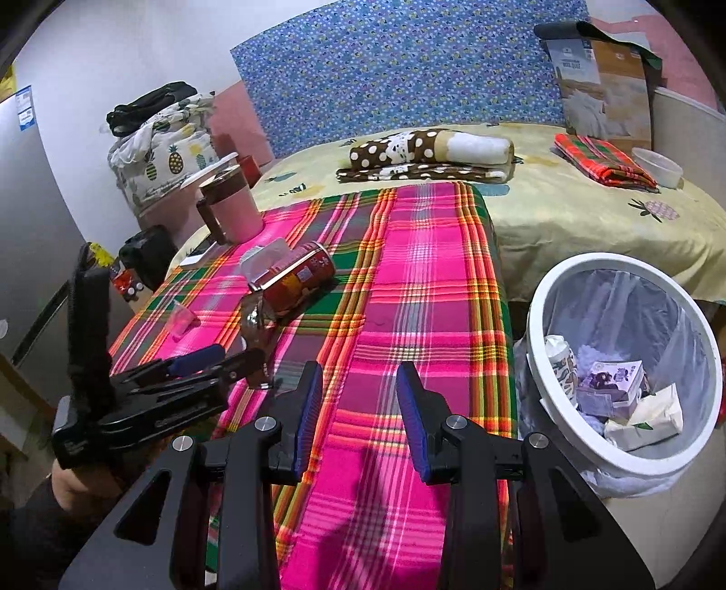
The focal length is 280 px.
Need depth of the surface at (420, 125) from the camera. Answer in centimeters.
From the viewpoint of this photo, the surface at (420, 125) is 114.1 cm away.
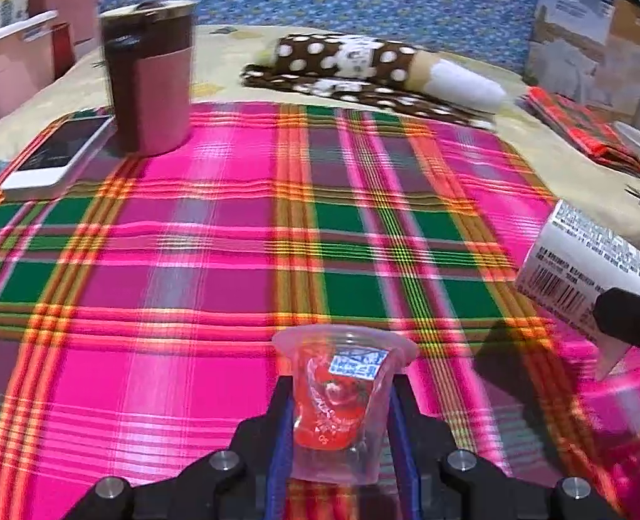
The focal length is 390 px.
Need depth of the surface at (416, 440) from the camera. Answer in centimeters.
From the viewpoint of this photo, the surface at (416, 440) is 8.1 cm away.
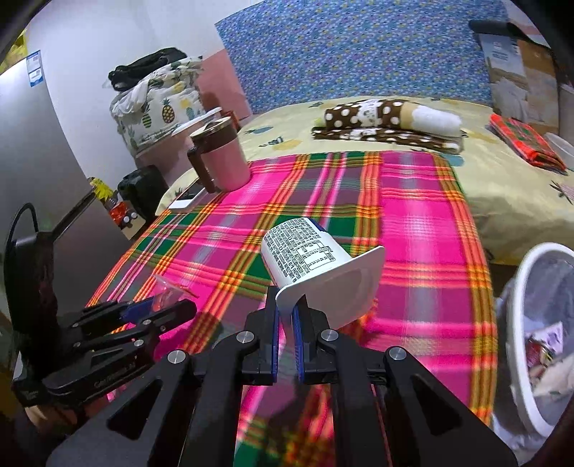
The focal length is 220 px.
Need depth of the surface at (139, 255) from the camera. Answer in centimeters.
From the viewpoint of this photo, the surface at (139, 255) is 35.3 cm away.
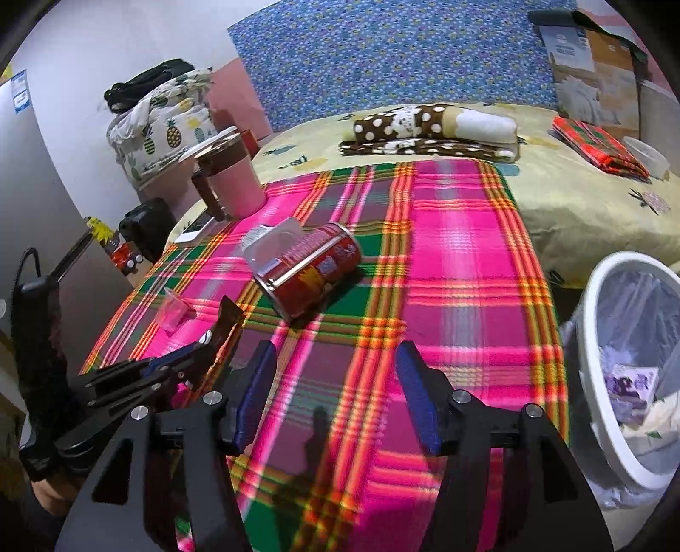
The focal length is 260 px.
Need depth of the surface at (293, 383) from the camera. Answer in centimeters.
From the viewpoint of this photo, the surface at (293, 383) is 17.8 cm away.
